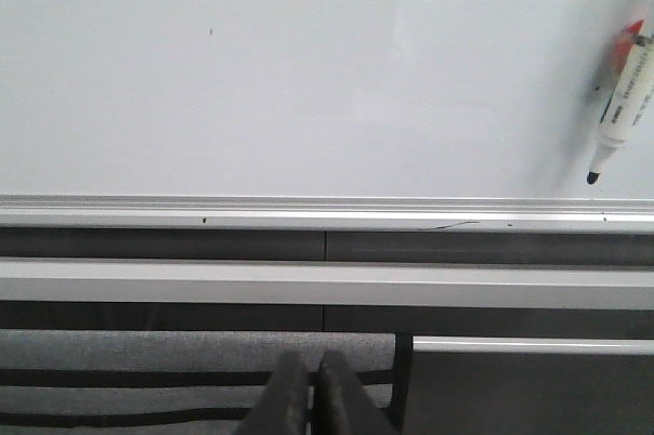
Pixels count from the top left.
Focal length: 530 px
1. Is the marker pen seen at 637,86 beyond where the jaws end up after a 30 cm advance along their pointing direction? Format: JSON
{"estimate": false}
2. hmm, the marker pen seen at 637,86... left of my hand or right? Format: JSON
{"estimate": "right"}
